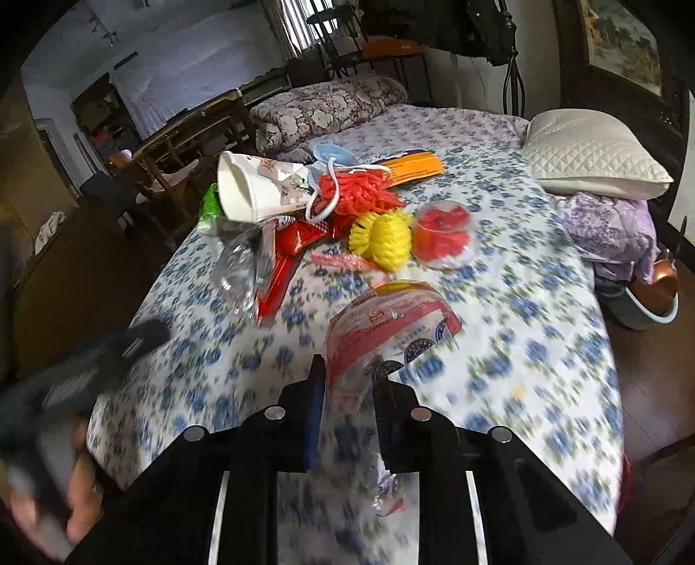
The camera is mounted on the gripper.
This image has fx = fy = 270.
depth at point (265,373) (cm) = 17.5
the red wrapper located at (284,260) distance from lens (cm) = 21.7
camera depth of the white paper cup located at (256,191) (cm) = 17.5
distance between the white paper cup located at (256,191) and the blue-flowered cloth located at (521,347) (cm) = 20.6
